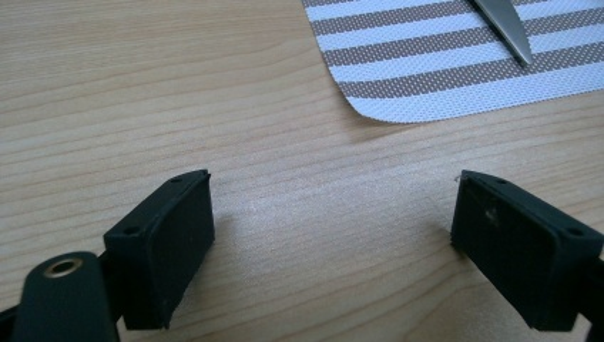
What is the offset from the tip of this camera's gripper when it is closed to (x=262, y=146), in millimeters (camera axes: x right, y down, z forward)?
(-25, -17, 5)

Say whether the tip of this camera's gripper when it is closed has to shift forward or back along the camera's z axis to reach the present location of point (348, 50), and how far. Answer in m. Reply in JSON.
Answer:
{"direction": "forward", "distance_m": 0.029}

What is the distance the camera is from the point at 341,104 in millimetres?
128

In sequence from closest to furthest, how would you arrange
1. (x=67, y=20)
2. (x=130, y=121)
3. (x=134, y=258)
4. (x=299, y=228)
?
1. (x=134, y=258)
2. (x=299, y=228)
3. (x=130, y=121)
4. (x=67, y=20)

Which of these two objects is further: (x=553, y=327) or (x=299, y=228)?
(x=299, y=228)

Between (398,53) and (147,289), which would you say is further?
(398,53)

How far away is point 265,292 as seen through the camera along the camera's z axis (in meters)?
0.094

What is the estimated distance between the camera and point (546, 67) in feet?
0.450

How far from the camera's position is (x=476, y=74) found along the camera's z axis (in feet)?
0.443

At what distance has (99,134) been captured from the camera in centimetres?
12.1

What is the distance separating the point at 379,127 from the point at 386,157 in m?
0.014

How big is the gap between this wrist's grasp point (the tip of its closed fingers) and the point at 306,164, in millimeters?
13

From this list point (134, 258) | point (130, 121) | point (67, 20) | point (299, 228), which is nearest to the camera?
point (134, 258)

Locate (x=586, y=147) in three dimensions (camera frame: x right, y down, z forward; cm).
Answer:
(10.9, -0.9, 11.8)

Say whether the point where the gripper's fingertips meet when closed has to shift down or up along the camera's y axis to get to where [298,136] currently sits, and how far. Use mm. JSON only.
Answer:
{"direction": "up", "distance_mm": 21}

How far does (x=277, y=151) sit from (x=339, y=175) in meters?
0.025

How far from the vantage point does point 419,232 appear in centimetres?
10.3

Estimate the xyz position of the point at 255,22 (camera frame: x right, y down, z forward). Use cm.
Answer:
(-2.3, -7.4, 15.2)

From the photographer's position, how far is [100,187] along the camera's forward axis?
11.0cm

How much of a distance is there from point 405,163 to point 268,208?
0.174 feet

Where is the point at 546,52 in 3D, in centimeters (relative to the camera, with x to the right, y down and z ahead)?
(11.3, -5.5, 14.2)

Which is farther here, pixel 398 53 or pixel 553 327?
pixel 398 53

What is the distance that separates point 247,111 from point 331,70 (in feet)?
0.137

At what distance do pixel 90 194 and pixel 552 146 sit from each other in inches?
6.81

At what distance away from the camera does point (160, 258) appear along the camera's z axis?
62 millimetres

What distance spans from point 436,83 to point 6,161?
6.81 inches

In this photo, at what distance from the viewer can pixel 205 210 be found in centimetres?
8.3
